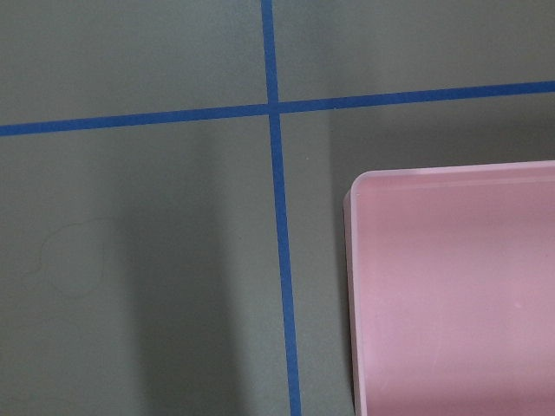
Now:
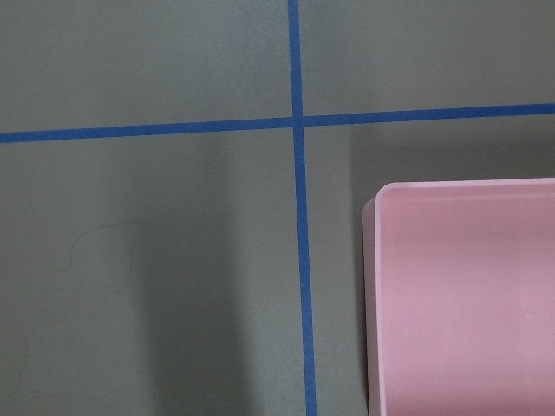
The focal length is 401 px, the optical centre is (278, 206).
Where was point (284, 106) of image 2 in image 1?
[259, 92]
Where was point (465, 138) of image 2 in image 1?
[449, 121]
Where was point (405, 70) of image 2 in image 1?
[385, 51]
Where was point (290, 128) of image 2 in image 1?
[266, 115]
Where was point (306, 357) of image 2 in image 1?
[289, 354]
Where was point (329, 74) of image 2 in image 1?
[306, 56]
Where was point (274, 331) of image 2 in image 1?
[255, 328]
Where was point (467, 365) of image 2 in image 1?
[456, 357]
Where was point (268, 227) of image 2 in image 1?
[245, 220]
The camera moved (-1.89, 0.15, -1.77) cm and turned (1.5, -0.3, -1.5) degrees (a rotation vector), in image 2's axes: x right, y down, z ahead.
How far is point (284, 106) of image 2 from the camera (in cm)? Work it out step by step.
Match in image 1: (259, 92)
Lens distortion: small
With the camera's turn undone = (259, 92) rotated by (-1.5, 0.3, 1.5) degrees = (264, 103)
Shift in x = 264 − 284 = -20 px
Pixels from centre = 264 − 278 = -14 px
Depth = (focal length × move right − pixels from centre × move ahead) ÷ shift = (401 × (-1.89) − (-14) × (-1.77)) ÷ (-20) = (-757.89 − 24.78) ÷ (-20) = -782.67 ÷ (-20) = 39.1 cm
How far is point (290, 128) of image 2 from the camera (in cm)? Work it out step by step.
Match in image 1: (266, 115)
Lens distortion: small
With the camera's turn undone = (266, 115) rotated by (-1.5, 0.3, 1.5) degrees = (270, 126)
Shift in x = 270 − 290 = -20 px
Pixels from centre = 270 − 278 = -8 px
Depth = (focal length × move right − pixels from centre × move ahead) ÷ shift = (401 × (-1.89) − (-8) × (-1.77)) ÷ (-20) = (-757.89 − 14.16) ÷ (-20) = -772.05 ÷ (-20) = 38.6 cm
